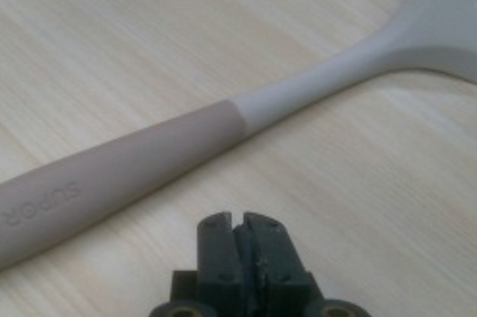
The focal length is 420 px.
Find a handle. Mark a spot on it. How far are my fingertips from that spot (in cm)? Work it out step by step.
Where the fingertips would meet: at (231, 242), depth ~ 11.2 cm
Handle: at (35, 209), depth ~ 12.9 cm
Forward = object depth - fingertip depth = 12.9 - 11.2 = 1.7 cm
Right of the fingertips ~ -5.9 cm
Down from the fingertips ~ -0.9 cm
Distance = sqrt(forward**2 + right**2 + down**2) = sqrt(1.7**2 + (-5.9)**2 + (-0.9)**2) = 6.2 cm
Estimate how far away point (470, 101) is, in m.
0.18
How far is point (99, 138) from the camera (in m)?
0.16
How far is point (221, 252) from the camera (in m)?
0.08
